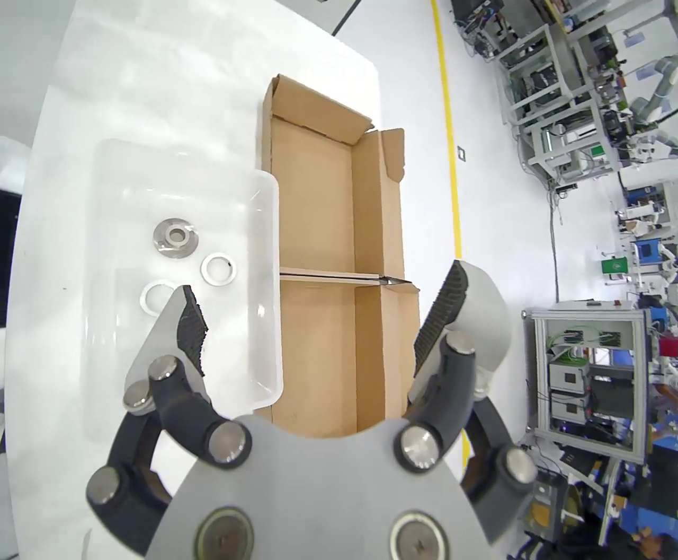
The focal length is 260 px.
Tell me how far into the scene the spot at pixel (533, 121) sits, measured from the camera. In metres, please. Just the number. 3.04
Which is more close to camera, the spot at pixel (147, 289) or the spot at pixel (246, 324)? spot at pixel (147, 289)
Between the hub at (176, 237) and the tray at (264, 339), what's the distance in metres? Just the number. 0.19
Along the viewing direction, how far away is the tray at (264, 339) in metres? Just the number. 0.36
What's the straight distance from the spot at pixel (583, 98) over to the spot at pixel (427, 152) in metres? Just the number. 2.67
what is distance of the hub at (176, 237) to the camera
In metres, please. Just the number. 0.35
